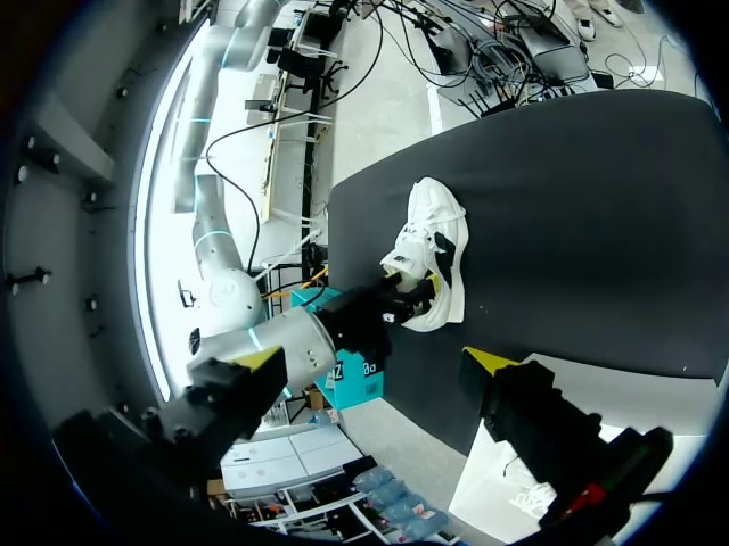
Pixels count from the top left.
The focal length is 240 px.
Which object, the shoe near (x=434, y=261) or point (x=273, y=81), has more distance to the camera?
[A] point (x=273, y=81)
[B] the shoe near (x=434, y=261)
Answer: A
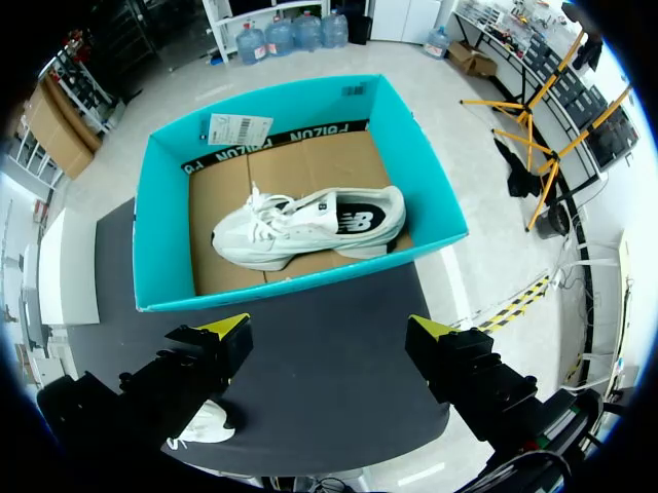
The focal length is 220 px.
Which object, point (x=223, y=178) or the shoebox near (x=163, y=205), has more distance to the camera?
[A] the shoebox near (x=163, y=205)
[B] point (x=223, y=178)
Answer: B
